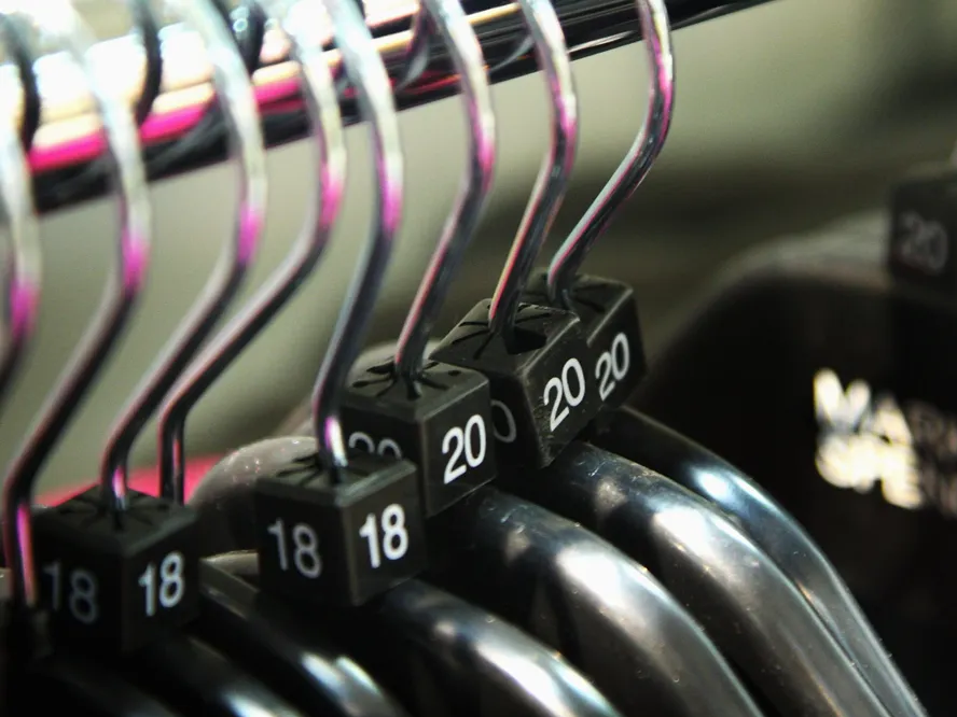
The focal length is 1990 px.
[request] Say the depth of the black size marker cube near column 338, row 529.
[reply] 257 millimeters
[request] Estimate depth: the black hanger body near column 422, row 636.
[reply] 265 millimeters
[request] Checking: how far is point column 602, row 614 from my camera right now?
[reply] 269 millimeters
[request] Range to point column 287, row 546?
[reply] 262 millimeters
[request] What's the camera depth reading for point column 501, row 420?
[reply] 283 millimeters
